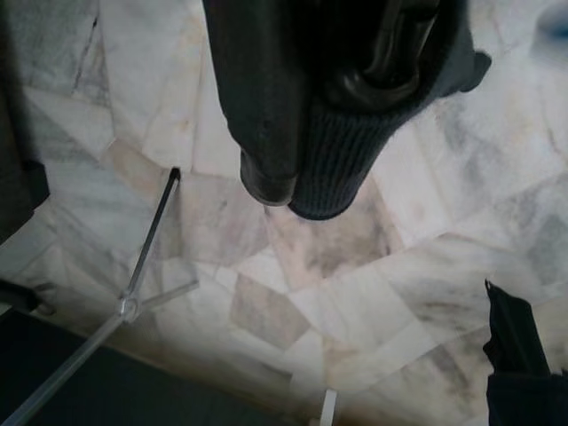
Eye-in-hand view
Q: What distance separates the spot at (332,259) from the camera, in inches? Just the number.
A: 37.7
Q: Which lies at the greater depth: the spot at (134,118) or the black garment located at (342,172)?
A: spot at (134,118)
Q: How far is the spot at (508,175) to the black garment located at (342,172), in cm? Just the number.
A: 79.2
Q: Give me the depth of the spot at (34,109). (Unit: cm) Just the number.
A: 97.4
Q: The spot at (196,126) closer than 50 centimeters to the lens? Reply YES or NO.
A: NO
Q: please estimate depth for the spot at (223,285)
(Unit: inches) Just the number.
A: 45.0
